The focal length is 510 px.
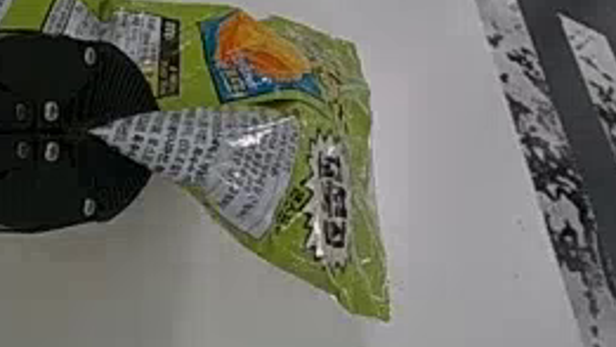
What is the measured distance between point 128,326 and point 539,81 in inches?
87.43

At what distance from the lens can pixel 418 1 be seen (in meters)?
0.52

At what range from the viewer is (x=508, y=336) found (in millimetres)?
377

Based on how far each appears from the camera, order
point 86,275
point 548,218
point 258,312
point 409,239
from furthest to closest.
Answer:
point 548,218 > point 409,239 > point 258,312 > point 86,275

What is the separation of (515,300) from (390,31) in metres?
0.25

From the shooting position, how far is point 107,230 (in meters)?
0.27

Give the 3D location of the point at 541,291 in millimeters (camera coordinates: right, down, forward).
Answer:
(186, 93, 415)

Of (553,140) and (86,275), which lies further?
(553,140)

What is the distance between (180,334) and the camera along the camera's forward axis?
26.9 cm

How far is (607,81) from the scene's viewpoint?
8.152 feet

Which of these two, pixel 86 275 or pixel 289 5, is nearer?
pixel 86 275

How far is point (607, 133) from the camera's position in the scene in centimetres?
223.6

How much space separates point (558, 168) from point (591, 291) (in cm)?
46.3

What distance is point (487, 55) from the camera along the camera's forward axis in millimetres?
536

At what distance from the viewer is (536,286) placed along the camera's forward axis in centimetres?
41.4

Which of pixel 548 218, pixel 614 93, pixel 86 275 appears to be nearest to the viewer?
pixel 86 275

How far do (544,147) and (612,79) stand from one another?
944mm

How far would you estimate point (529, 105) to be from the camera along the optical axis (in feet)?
6.63

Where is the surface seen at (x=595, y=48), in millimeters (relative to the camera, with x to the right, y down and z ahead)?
(1502, -654, 2601)

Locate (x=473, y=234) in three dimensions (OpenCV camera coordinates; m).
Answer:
(0.129, 0.047, 0.406)

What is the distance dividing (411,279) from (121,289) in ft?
0.62

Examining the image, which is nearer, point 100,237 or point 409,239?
point 100,237

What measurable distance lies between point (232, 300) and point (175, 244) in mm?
44
